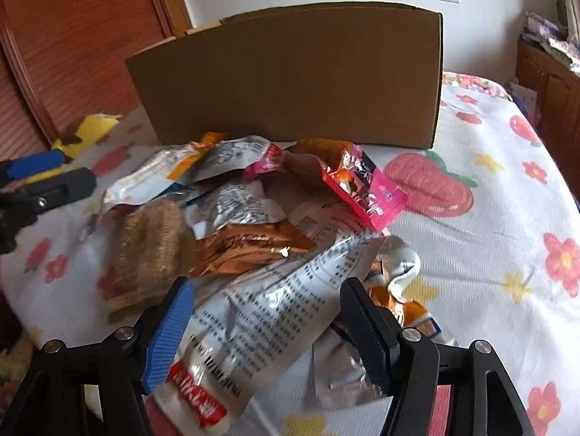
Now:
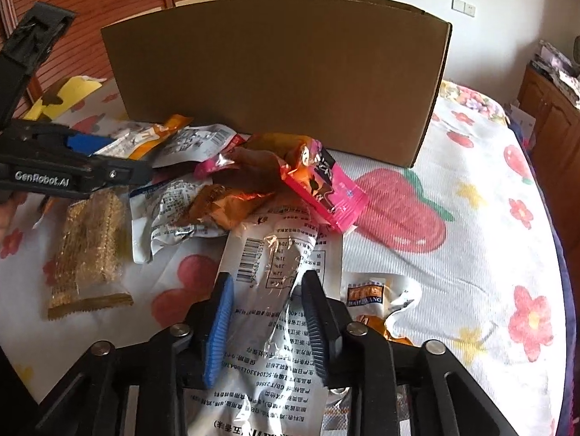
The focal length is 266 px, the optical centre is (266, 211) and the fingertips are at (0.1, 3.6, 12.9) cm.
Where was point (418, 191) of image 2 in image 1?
[441, 167]
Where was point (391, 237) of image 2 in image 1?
[427, 207]
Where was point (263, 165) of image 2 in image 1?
[307, 167]
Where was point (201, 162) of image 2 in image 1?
[245, 168]
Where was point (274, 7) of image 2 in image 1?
[284, 24]
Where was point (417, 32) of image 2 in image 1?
[413, 27]
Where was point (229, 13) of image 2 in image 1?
[241, 35]
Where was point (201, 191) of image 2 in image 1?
[254, 190]
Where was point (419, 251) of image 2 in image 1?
[453, 215]
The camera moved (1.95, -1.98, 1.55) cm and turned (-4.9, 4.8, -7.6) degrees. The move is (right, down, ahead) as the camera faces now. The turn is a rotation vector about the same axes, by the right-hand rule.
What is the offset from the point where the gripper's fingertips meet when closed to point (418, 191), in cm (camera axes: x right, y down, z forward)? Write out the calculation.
In image 1: (441, 167)
Lens distortion: too large to triangulate
Estimated depth: about 17.7 cm
Right of the camera: about 11.5 cm
Down from the camera: about -1.5 cm
From the fingertips = (right, down, depth) - fingertips = (11.5, -1.5, 17.7) - (0.1, 3.6, 12.9) = (11.4, -5.1, 4.8) cm
Between the fingers? no
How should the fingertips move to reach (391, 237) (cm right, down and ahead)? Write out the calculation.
In image 1: (427, 207)
Lens distortion: large, but it has little effect on this depth
With the camera's turn undone = (427, 207) rotated by (4.9, -4.8, 7.6) degrees = (399, 204)
Shift in y = 204 - 237 = -33 px
Pixels from centre = 204 - 211 = -7 px
Depth = (focal length * move down - pixels from centre * move ahead) / shift = (266 * (-1.98) - (-7) * 1.55) / (-33) = (-526.68 - (-10.85)) / (-33) = -515.83 / (-33) = 15.6 cm
Right of the camera: about 8.0 cm
Down from the camera: about 1.6 cm
From the fingertips = (right, down, depth) - fingertips = (8.0, 1.6, 15.6) - (0.1, 3.6, 12.9) = (7.9, -2.0, 2.7) cm
Between the fingers? no
